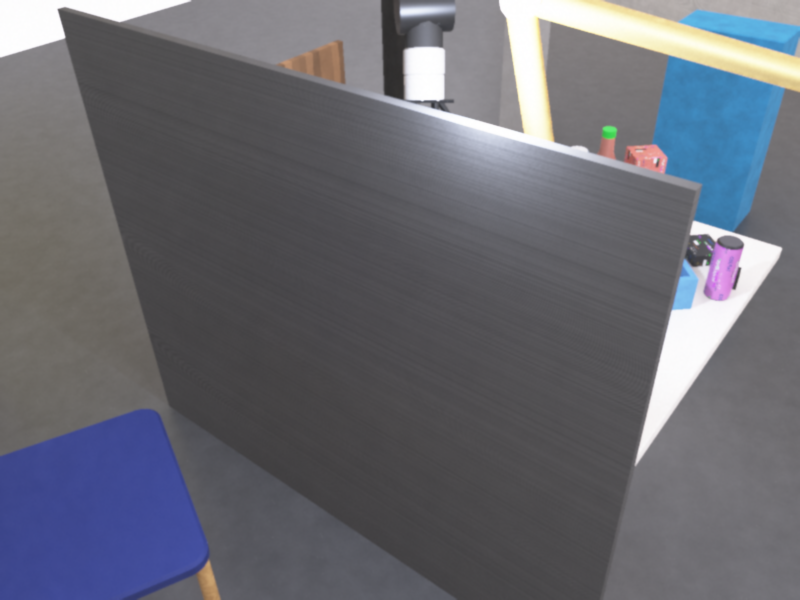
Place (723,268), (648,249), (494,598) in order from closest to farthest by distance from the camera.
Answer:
(648,249) → (723,268) → (494,598)

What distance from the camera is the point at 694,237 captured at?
68.05 inches

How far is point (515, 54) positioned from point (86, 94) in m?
1.030

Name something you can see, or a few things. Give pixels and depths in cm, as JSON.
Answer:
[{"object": "can", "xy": [723, 267], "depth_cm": 153.0}]

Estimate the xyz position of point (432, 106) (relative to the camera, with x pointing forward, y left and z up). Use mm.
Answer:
(1389, -59, 354)

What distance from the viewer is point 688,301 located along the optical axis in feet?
5.085

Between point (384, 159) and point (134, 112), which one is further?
point (134, 112)

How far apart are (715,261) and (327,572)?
1.125 meters

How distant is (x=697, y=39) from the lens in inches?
43.48

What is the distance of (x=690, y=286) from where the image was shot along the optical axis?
1.527 metres

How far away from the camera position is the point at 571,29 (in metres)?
5.084

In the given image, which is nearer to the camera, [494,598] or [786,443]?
[494,598]

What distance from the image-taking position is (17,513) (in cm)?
140.6

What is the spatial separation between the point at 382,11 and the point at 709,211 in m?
1.950

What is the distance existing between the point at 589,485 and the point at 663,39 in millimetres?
713

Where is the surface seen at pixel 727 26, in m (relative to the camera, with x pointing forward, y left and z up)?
(2.689, -1.159, 0.968)

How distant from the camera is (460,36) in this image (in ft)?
16.467

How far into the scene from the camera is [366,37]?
504.8 centimetres
